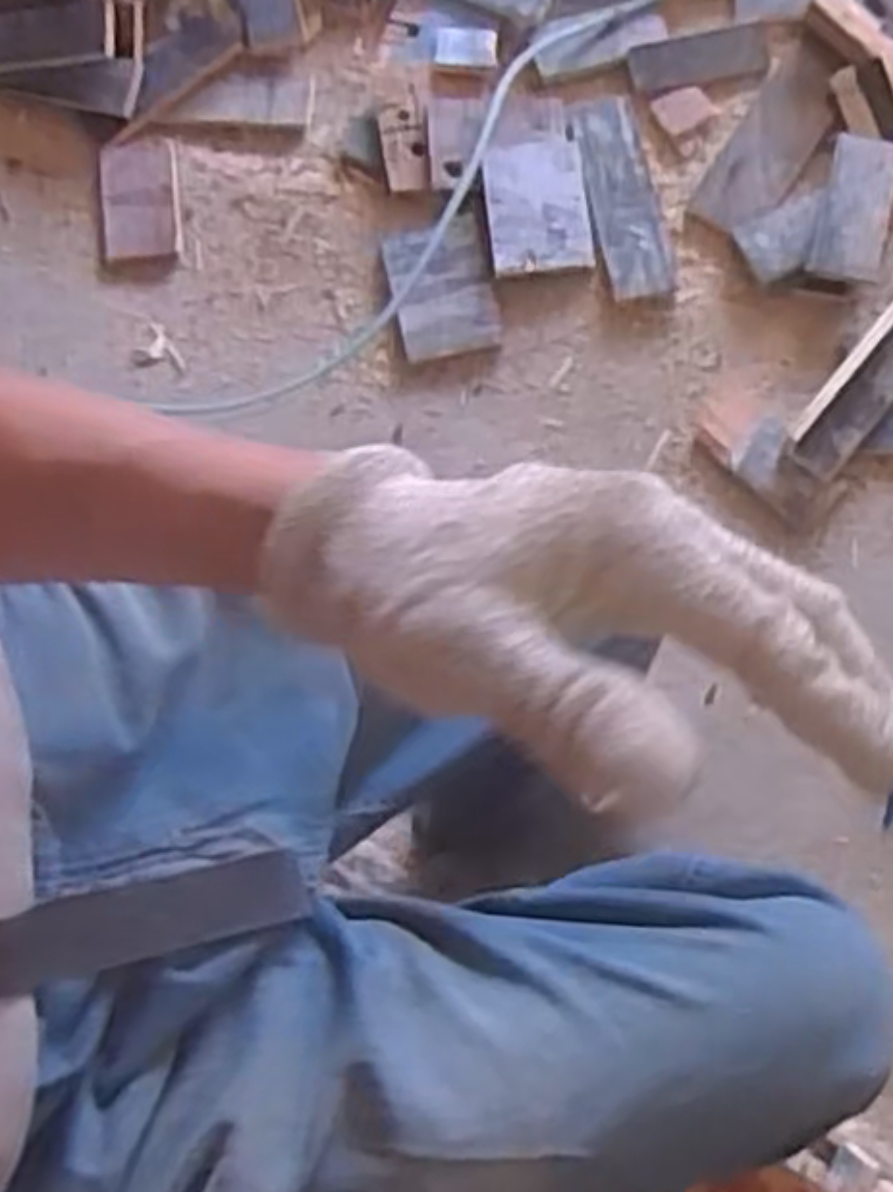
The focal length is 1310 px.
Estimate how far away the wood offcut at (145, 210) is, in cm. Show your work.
Edge pixels: (137, 140), (142, 262)
Physical size ≈ 14.0 cm
Size in pixels = √((142 - 137)² + (262 - 140)²) = 122 px
Distance = focal length · physical size / size in pixels = 1310 · 14.0 / 122 = 150.3 cm
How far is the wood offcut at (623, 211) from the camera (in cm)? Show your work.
Edge pixels: (597, 97), (649, 300)
Physical size ≈ 23.0 cm
Size in pixels = √((649 - 597)² + (300 - 97)²) = 210 px
Distance = focal length · physical size / size in pixels = 1310 · 23.0 / 210 = 143.5 cm
